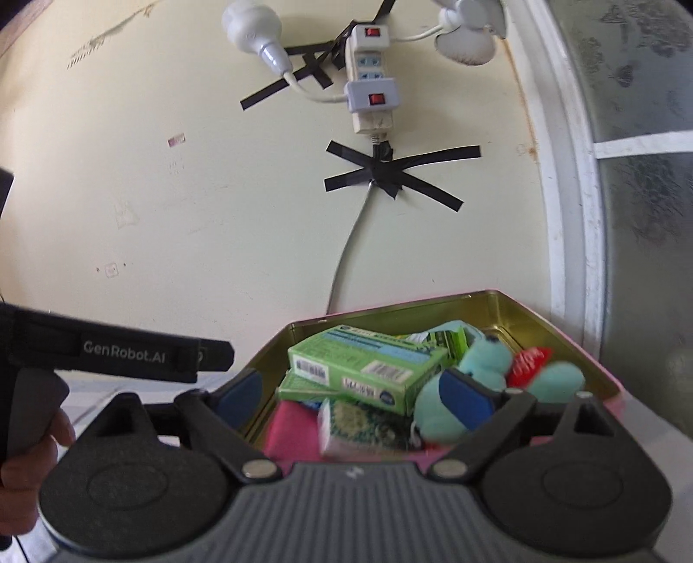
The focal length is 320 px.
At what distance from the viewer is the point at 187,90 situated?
378mm

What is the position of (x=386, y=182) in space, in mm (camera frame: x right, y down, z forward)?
(43, -157, 415)

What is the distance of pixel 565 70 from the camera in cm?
29.9

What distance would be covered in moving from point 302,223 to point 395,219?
0.128 metres

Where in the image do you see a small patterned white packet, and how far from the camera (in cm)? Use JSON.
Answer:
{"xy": [359, 426], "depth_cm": 21.6}

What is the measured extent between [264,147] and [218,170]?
0.251 feet

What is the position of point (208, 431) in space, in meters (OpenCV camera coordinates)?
(-0.035, 0.032, 0.068)

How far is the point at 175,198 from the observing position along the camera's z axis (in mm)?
422

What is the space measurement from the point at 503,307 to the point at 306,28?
19.56 inches

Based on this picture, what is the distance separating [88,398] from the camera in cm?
42.2

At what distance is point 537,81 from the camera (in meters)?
0.335

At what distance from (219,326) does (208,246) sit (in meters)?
0.126

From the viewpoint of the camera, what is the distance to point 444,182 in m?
0.420

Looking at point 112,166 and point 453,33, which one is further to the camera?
point 112,166

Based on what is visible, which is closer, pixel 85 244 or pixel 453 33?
pixel 453 33

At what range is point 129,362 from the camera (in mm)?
112

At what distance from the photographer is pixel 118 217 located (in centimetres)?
42.7

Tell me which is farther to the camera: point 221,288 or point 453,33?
point 221,288
